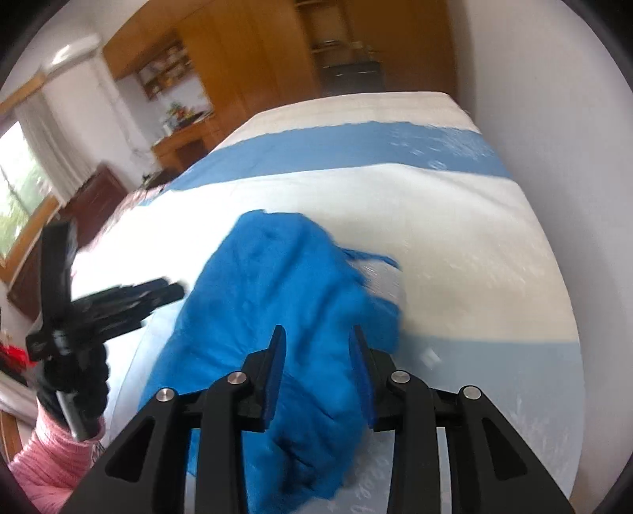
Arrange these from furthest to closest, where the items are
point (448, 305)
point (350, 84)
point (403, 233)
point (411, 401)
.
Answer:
1. point (350, 84)
2. point (403, 233)
3. point (448, 305)
4. point (411, 401)

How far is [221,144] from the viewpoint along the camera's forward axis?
914mm

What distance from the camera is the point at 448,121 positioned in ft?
1.90

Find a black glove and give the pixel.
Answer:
(75,383)

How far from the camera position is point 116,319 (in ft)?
0.46

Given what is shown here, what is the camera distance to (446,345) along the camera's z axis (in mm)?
220

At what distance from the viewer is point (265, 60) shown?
4.926 feet

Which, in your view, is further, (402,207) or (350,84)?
(350,84)

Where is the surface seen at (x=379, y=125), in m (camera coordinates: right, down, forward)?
(0.188, -0.420, 0.621)

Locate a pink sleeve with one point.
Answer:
[52,463]

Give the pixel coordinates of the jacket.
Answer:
(276,316)

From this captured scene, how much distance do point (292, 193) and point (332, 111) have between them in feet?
1.88

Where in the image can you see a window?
(19, 189)

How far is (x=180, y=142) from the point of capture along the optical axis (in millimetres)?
2270

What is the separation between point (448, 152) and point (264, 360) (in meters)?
0.58

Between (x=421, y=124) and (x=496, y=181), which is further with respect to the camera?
(x=421, y=124)

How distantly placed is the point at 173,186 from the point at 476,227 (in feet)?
2.99

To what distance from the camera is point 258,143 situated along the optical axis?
2.438 ft

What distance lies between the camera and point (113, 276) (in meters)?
0.49

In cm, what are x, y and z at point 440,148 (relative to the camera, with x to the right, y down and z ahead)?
(29.5, -28.3, 47.6)

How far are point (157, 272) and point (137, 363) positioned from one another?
206mm
